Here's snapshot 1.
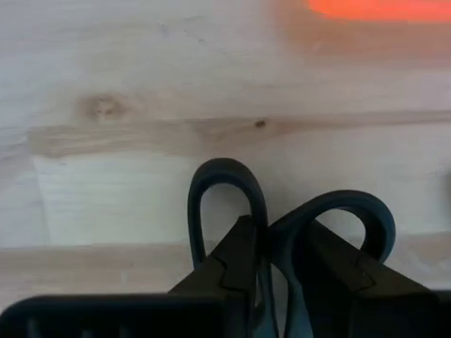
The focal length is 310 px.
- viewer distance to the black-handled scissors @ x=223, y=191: 11.4 cm
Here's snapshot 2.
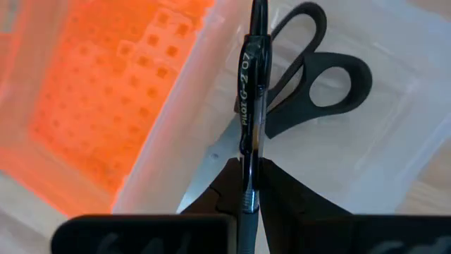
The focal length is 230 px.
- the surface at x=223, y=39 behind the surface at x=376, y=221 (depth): 11.6 cm
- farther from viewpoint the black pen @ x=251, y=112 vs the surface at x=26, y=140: the surface at x=26, y=140
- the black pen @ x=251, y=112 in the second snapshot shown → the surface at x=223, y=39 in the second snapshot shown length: 8.0 cm
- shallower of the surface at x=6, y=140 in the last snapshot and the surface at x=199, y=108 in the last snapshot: the surface at x=199, y=108 in the last snapshot
